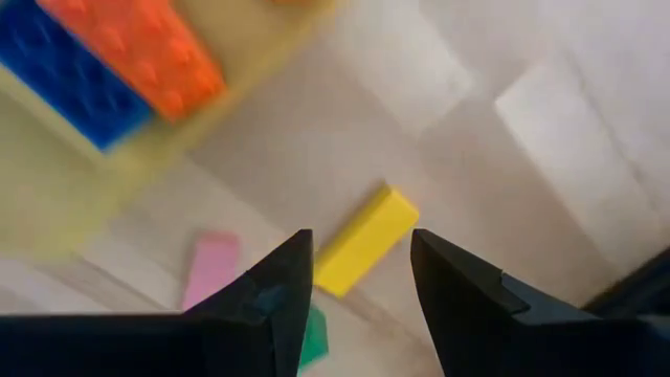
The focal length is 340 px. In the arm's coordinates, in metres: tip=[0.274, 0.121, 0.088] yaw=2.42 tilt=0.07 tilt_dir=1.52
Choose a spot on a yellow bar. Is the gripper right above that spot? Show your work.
Yellow bar: pixel (384, 220)
Where the gripper would land: (348, 154)
Offset right in the picture ≈ 0.021 m
Offset up in the picture ≈ -0.036 m
Picture right, in the arm's axes = (cos(yaw), sin(yaw)) = (cos(2.42), sin(2.42)) = (-0.751, 0.661)
Picture up, in the arm's axes = (-sin(yaw), cos(yaw)) = (-0.661, -0.751)
Move = offset right × picture right + offset up × picture up = 0.021 × (-0.751, 0.661) + (-0.036) × (-0.661, -0.751) = (0.008, 0.041) m
New position = tip + move = (0.274, 0.121) + (0.008, 0.041) = (0.282, 0.162) m
Length of the move = √(0.008² + 0.041²) = 0.042 m
Lined up (within 0.02 m)? 0.042 ≥ 0.02, so no
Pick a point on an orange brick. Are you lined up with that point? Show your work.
Orange brick: pixel (133, 31)
Where the gripper would land: (348, 154)
Offset right in the picture ≈ -0.092 m
Offset up in the picture ≈ 0.065 m
Picture right, in the arm's axes = (cos(yaw), sin(yaw)) = (cos(2.42), sin(2.42)) = (-0.751, 0.661)
Picture up, in the arm's axes = (-sin(yaw), cos(yaw)) = (-0.661, -0.751)
Move = offset right × picture right + offset up × picture up = -0.092 × (-0.751, 0.661) + 0.065 × (-0.661, -0.751) = (0.026, -0.110) m
New position = tip + move = (0.274, 0.121) + (0.026, -0.110) = (0.300, 0.011) m
Length of the move = √(0.026² + (-0.110)²) = 0.113 m
Lined up (within 0.02 m)? 0.113 ≥ 0.02, so no
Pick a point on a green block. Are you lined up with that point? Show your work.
Green block: pixel (315, 344)
Where the gripper would land: (348, 154)
Offset right in the picture ≈ -0.022 m
Offset up in the picture ≈ -0.116 m
Picture right, in the arm's axes = (cos(yaw), sin(yaw)) = (cos(2.42), sin(2.42)) = (-0.751, 0.661)
Picture up, in the arm's axes = (-sin(yaw), cos(yaw)) = (-0.661, -0.751)
Move = offset right × picture right + offset up × picture up = -0.022 × (-0.751, 0.661) + (-0.116) × (-0.661, -0.751) = (0.093, 0.073) m
New position = tip + move = (0.274, 0.121) + (0.093, 0.073) = (0.367, 0.194) m
Length of the move = √(0.093² + 0.073²) = 0.118 m
Lined up (within 0.02 m)? 0.118 ≥ 0.02, so no
